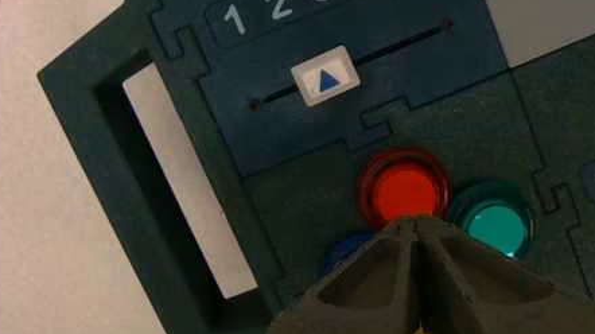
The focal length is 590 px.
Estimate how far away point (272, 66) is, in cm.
19.3
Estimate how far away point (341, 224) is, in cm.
20.4
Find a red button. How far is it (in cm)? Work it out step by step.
Location: (404, 183)
Endpoints: (360, 194), (446, 176)
Span in the image = sqrt((446 - 360)^2 + (194 - 176)^2) = 88 px
Actual span ≈ 3.0 cm
Distance = focal length * actual span / span in the image = 590 * 3.0 / 88 = 20.1 cm
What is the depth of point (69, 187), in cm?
27.9
